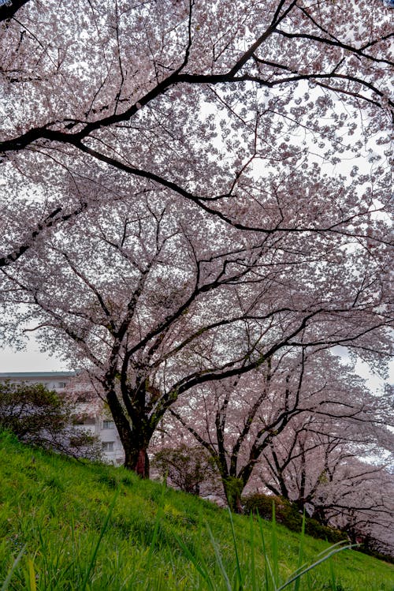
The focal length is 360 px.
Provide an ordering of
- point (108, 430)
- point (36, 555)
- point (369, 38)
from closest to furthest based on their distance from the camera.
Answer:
point (36, 555), point (369, 38), point (108, 430)

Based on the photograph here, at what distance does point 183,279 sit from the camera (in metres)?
12.3

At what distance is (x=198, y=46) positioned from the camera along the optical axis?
6.65 m

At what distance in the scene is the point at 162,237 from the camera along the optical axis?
11703mm

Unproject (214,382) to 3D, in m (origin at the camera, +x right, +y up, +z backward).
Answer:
(0.66, -3.24, -13.59)

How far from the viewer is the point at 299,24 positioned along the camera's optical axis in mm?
5812

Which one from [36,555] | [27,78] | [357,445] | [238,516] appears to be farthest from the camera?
[357,445]

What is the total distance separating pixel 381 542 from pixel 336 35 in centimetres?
2653

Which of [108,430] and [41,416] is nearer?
[41,416]

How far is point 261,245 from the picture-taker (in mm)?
9000

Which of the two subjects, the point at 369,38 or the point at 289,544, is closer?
the point at 369,38

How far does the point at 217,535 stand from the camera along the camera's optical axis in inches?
179

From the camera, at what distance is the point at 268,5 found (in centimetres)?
616

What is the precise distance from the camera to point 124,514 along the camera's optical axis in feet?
12.0

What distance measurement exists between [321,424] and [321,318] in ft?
25.6

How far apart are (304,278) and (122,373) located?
243 inches

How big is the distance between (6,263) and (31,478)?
7.84 m

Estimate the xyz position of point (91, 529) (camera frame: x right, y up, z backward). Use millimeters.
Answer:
(-798, -1763, -2736)

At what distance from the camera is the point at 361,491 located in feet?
69.0

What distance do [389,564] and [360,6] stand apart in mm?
22228

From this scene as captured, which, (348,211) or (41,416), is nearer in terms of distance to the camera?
(41,416)

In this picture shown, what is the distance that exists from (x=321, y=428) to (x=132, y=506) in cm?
1597

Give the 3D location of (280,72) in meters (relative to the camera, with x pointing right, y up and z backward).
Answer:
(1.35, 3.61, -5.88)
